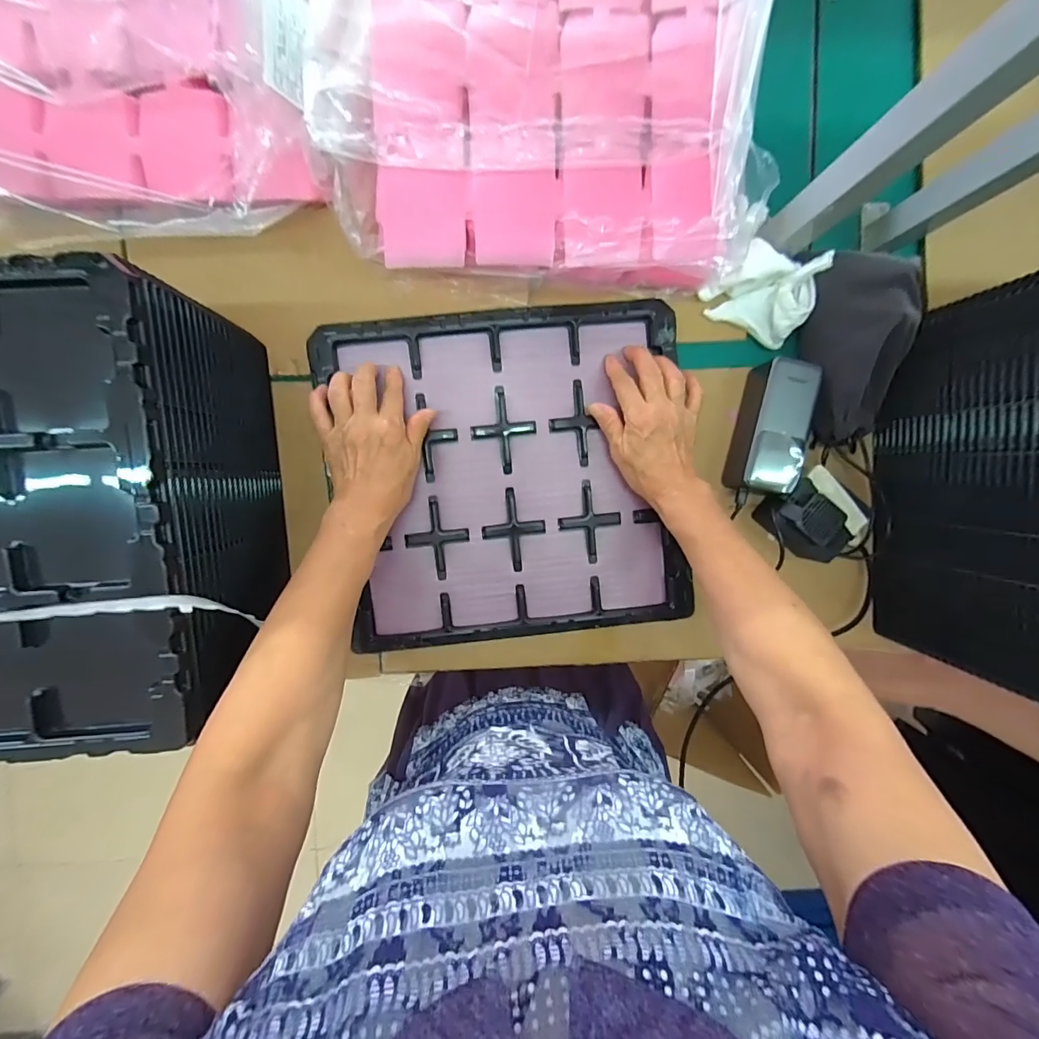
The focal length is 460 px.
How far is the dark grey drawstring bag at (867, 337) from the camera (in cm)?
45.7
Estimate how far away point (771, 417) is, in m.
0.445
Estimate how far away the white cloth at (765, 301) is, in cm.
45.4
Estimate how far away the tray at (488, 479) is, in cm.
47.9
